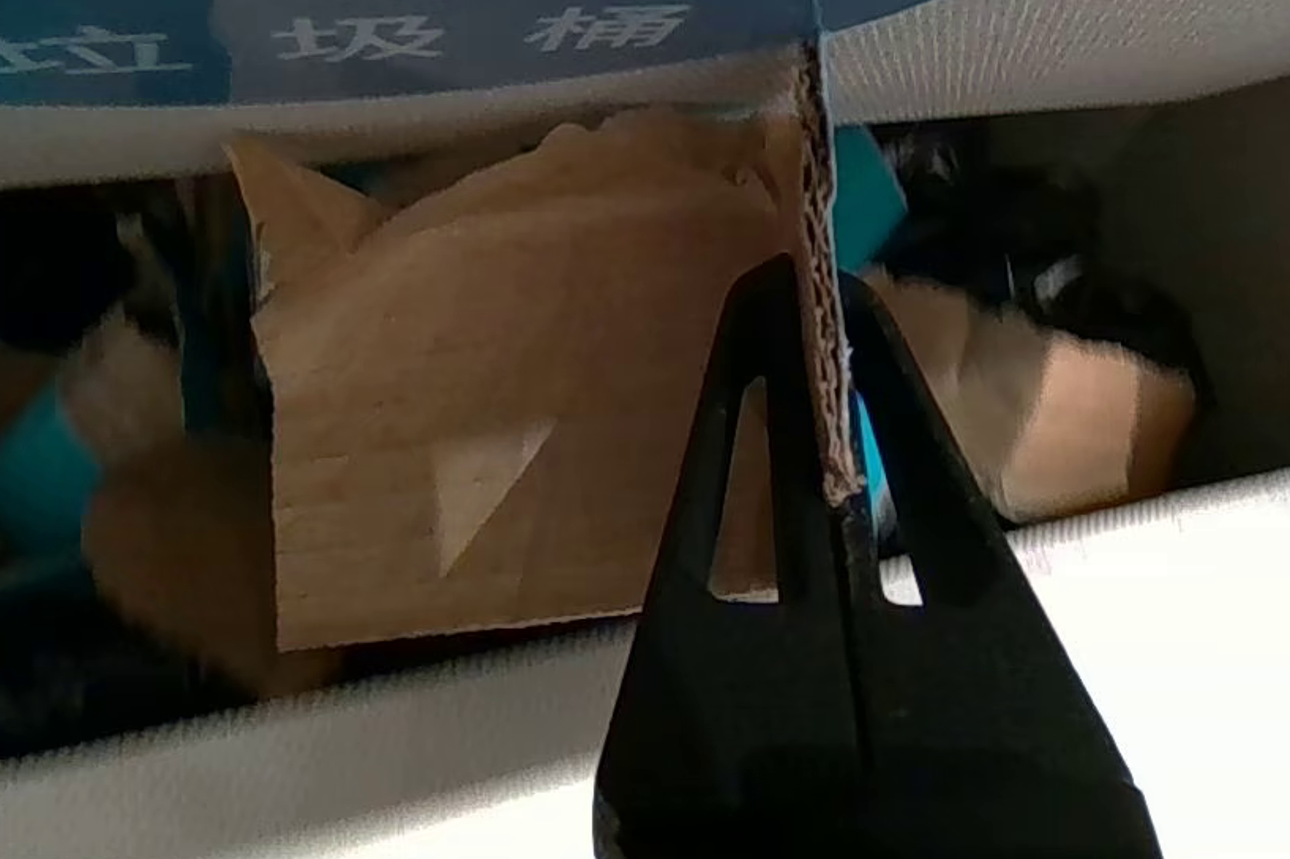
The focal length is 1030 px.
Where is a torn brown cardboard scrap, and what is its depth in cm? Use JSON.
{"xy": [483, 319], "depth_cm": 14.1}
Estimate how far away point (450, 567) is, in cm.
13.7
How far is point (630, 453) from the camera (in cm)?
13.7
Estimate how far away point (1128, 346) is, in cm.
20.8
